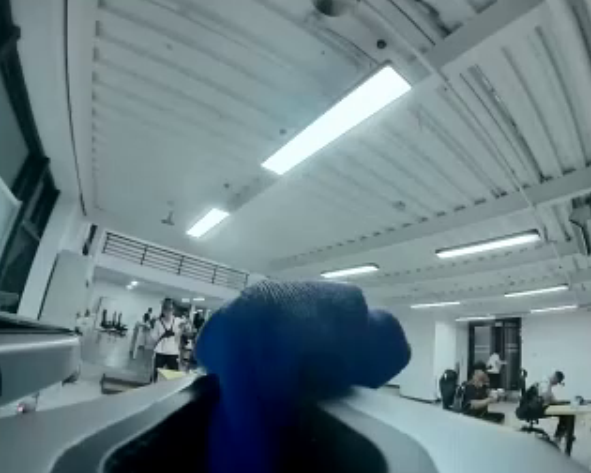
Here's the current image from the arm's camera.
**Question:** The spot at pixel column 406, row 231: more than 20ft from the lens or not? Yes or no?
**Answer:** no

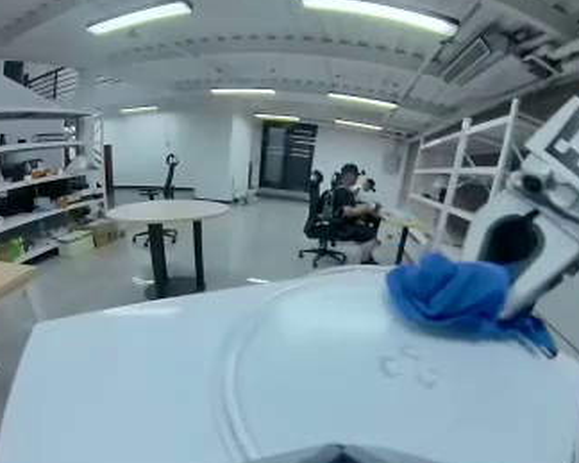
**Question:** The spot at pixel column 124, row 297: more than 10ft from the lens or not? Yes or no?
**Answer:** no

